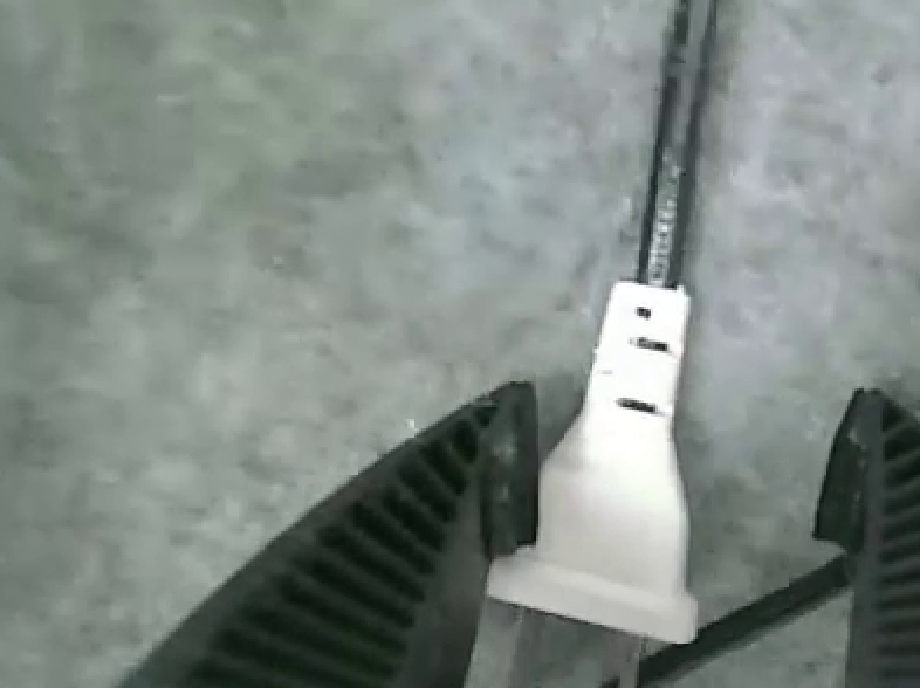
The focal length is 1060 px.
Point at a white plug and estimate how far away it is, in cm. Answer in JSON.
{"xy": [605, 565], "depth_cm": 13.2}
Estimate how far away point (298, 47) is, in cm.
13.2
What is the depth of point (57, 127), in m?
0.128
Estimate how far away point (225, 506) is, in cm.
13.3
